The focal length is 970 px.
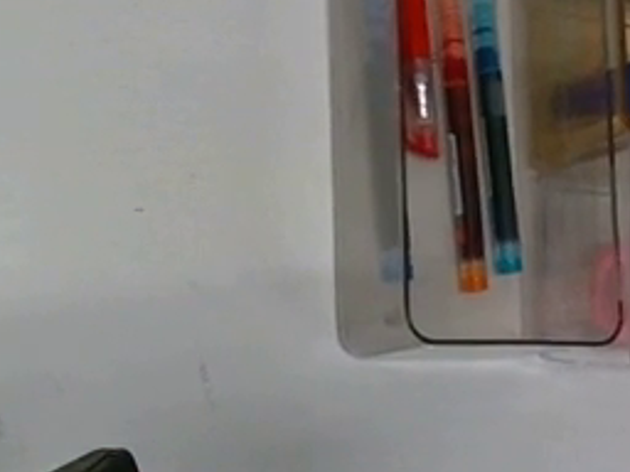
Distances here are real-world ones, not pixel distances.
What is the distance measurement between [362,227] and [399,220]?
13 mm

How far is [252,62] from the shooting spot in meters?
0.346

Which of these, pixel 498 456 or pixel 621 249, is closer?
pixel 621 249

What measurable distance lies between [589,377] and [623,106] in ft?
0.358

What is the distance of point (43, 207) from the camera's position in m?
0.313

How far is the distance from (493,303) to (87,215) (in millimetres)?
146

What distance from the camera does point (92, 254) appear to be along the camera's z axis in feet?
1.032

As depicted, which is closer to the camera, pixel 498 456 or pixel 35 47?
pixel 35 47

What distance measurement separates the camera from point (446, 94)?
14.28 inches

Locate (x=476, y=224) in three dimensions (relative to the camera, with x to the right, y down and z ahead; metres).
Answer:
(0.059, -0.004, 0.354)

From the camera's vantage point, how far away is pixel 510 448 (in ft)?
1.144

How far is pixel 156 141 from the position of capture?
329mm

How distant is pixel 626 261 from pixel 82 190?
174 mm

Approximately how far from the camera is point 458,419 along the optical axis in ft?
1.128

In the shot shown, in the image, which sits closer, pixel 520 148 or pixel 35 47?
pixel 35 47

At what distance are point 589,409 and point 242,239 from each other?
0.488 ft

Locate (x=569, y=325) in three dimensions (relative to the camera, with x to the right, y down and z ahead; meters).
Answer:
(0.090, 0.032, 0.335)

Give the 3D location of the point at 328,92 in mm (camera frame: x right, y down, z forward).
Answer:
(6, -50, 353)

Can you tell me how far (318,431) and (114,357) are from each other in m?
0.071

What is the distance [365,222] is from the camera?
0.343m

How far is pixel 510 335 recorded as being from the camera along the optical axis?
0.357 metres
